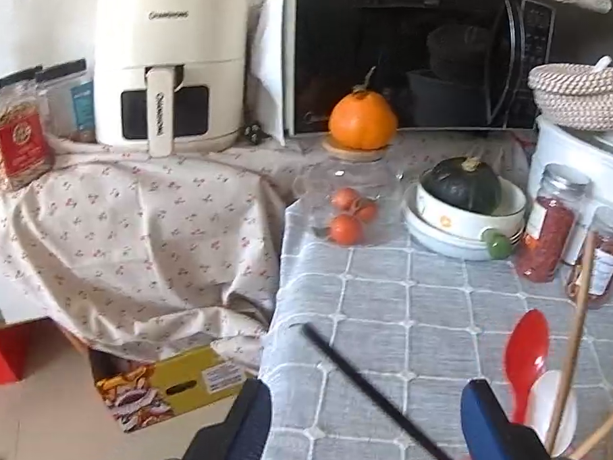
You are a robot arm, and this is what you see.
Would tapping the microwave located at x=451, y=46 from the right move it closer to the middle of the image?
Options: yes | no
yes
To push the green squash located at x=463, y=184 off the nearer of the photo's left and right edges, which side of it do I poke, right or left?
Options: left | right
left
